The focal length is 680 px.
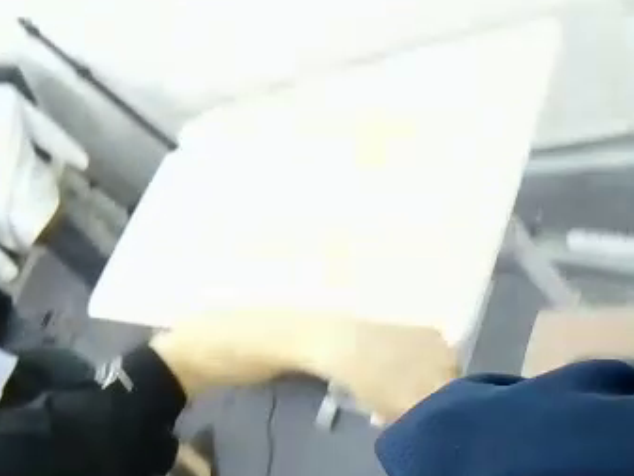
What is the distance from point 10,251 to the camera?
2.873m

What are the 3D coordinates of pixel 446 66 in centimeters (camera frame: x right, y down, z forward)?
(22.5, -30.8, 118.0)

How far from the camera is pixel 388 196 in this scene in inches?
43.11

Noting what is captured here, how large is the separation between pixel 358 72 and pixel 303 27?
0.734 meters

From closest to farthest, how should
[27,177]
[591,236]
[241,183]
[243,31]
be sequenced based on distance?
[241,183] → [591,236] → [243,31] → [27,177]

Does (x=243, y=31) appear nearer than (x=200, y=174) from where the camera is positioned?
No

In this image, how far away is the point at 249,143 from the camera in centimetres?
153.0

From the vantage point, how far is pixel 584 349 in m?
0.705

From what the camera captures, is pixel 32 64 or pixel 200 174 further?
pixel 32 64

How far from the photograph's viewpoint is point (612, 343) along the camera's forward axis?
2.248ft

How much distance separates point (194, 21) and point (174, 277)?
3.686ft

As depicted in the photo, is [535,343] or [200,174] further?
[200,174]

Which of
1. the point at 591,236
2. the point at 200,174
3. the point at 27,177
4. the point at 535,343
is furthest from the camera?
the point at 27,177

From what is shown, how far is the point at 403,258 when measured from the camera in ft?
3.250

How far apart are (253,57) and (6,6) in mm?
1156

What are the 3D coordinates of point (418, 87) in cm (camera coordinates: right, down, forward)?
(17.7, -27.3, 120.2)

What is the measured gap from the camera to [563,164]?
6.754ft

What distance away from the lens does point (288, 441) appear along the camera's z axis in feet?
7.439

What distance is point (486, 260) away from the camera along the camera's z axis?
2.900 feet

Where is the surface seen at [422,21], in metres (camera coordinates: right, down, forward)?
(0.279, -0.606, 1.824)

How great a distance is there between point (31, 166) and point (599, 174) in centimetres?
226.6

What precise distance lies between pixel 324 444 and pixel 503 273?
79.4 centimetres

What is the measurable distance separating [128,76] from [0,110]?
1.889 feet
